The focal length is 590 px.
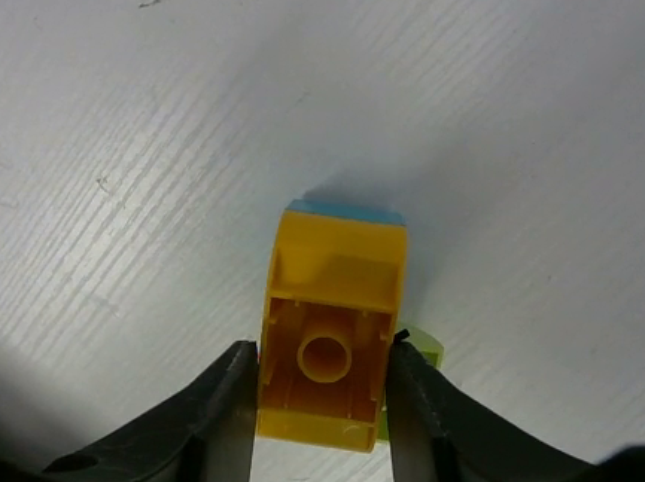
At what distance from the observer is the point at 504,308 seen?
0.18 meters

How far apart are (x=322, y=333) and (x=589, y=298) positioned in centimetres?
8.9

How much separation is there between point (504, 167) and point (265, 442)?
0.379 ft

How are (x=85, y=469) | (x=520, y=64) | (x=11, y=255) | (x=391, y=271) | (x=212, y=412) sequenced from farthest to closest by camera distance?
(x=11, y=255)
(x=520, y=64)
(x=391, y=271)
(x=212, y=412)
(x=85, y=469)

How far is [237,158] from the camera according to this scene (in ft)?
0.57

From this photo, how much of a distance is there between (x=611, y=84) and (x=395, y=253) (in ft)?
0.27

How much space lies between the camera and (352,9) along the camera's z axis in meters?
0.16

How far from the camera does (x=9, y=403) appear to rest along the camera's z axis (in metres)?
0.20

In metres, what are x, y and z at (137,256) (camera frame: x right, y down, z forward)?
(-0.057, 0.005, 0.181)

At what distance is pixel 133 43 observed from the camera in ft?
0.55

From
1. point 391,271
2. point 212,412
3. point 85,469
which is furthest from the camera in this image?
point 391,271

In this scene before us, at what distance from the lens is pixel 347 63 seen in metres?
0.17

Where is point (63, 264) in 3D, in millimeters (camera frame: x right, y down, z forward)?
(-81, 7, 183)

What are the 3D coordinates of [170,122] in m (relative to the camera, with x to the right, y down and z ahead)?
(-0.044, -0.034, 0.172)

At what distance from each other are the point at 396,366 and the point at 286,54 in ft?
0.30

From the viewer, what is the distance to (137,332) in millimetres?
187

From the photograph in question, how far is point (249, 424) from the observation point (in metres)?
0.13

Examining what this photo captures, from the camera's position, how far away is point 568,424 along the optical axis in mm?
184

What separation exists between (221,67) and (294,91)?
0.85 inches

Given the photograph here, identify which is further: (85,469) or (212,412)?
(212,412)

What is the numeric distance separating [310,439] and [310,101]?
92 mm

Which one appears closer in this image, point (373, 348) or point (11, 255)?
point (373, 348)

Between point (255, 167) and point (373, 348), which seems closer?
point (373, 348)
